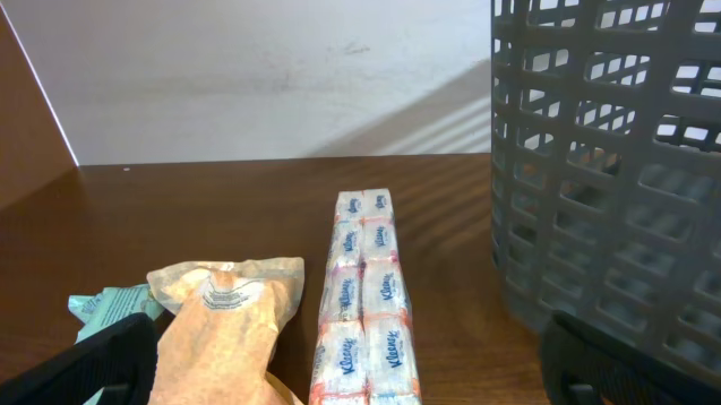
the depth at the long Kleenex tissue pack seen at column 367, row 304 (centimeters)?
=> 24.4 cm
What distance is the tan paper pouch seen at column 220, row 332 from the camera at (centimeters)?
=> 28.7 cm
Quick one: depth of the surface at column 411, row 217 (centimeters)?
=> 45.4 cm
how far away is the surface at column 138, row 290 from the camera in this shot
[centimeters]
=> 30.6 cm
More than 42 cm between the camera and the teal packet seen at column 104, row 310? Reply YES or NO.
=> NO
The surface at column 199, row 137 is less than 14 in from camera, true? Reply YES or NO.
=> NO
